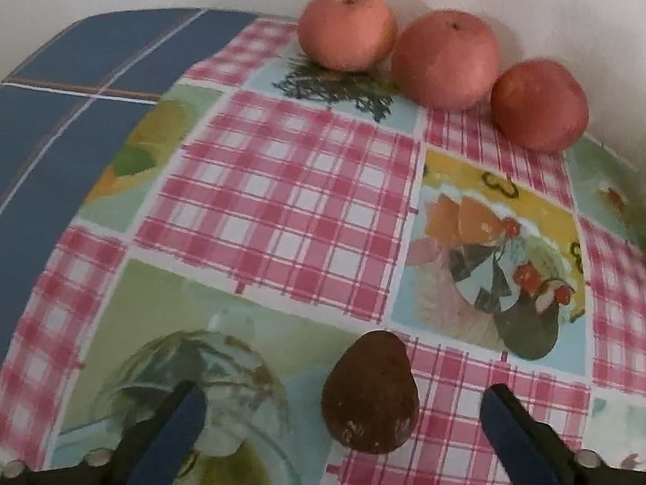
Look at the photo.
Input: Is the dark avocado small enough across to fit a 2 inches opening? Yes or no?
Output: yes
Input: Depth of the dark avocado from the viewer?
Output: 4.3 inches
